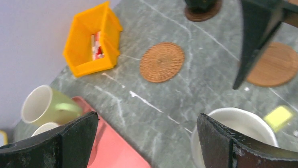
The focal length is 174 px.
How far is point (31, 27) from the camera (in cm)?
44.4
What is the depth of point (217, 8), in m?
0.393
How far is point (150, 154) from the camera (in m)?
0.320
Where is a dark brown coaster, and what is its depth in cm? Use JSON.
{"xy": [202, 15], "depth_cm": 40.0}
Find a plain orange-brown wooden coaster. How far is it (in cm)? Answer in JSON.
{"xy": [274, 63], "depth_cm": 29.4}
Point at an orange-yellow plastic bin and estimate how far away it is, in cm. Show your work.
Pixel: (80, 45)
Edges: (63, 54), (122, 29)
Size in the image = sqrt((122 - 63)^2 + (54 - 29)^2) = 64 px
Actual size: about 17.3 cm
Depth = focal length * actual size / size in the image = 174 * 17.3 / 64 = 47.0 cm
